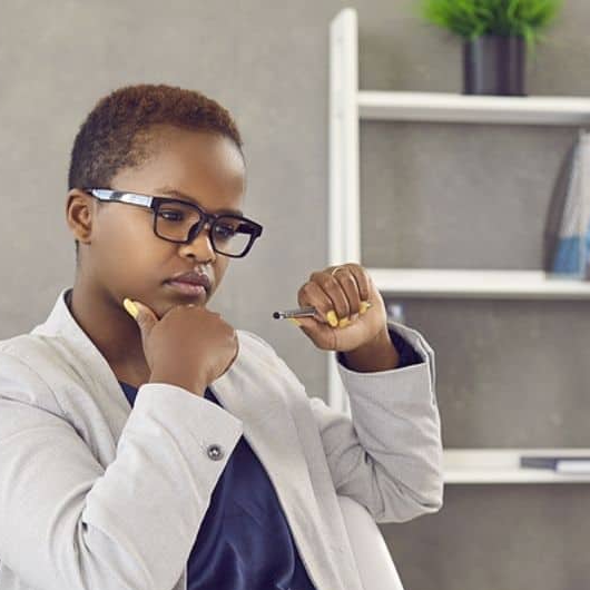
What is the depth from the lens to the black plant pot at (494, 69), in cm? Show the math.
Edges: (462, 66), (526, 66)
Real span across the view ~ 14.2 cm
Apparent span = 526 - 462 = 64 px
Focal length ~ 1470 px
Distance = focal length * real span / apparent span = 1470 * 14.2 / 64 = 326.2 cm
